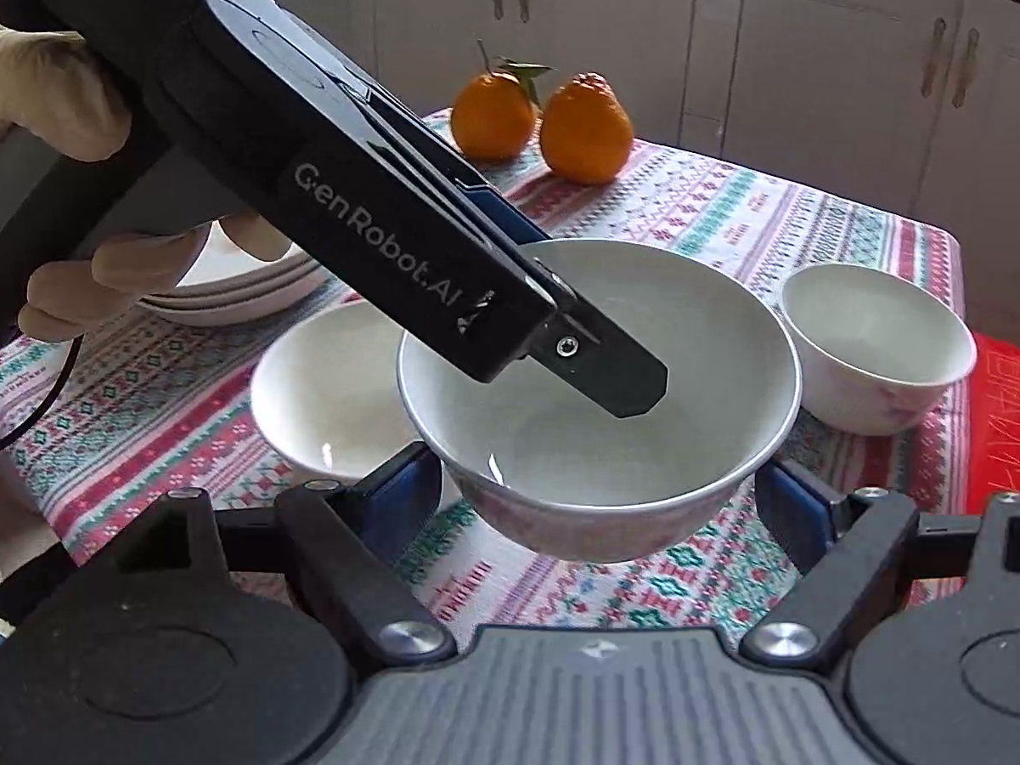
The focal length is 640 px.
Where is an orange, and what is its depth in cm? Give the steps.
Location: (585, 126)
Edge pixels: (558, 91), (611, 180)
Span in pixels = sqrt((611 - 558)^2 + (180 - 91)^2) = 104 px
Real span: about 8.7 cm
Depth = focal length * real span / span in pixels = 640 * 8.7 / 104 = 53.5 cm
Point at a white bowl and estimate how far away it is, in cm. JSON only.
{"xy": [882, 348], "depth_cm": 33.9}
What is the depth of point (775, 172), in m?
1.138
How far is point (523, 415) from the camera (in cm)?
17.4
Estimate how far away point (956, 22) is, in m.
0.856
